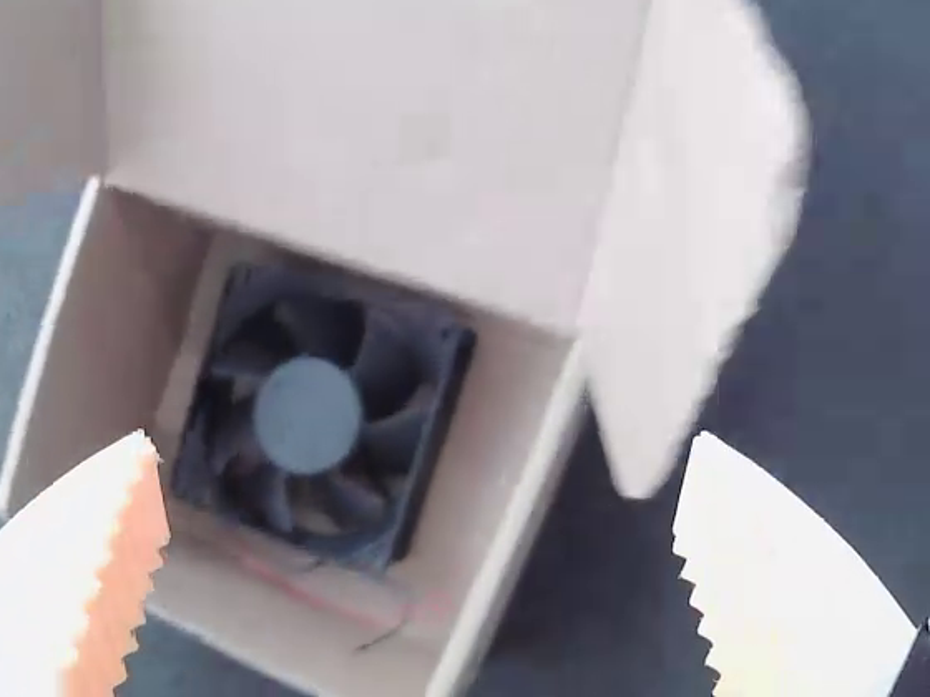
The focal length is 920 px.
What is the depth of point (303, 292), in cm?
34.9
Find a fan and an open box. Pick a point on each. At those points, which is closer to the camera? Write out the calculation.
Fan: pixel (313, 417), depth ≈ 34.0 cm
Open box: pixel (52, 350), depth ≈ 28.9 cm
Depths: 28.9 < 34.0
Answer: open box
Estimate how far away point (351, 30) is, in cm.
22.6
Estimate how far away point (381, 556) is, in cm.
33.3
